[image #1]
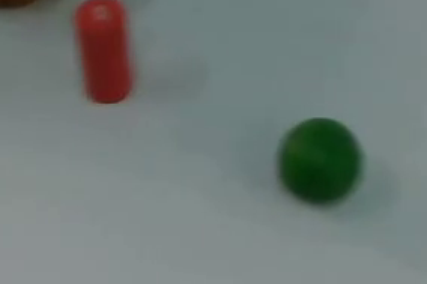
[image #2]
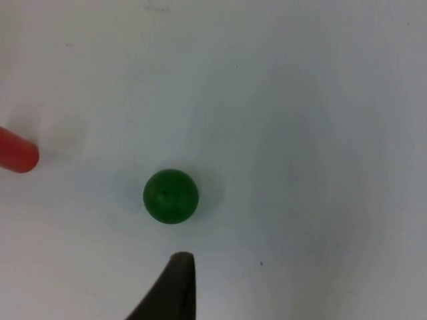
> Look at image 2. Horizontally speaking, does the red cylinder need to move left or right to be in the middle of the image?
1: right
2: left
1
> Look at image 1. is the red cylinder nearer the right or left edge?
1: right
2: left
2
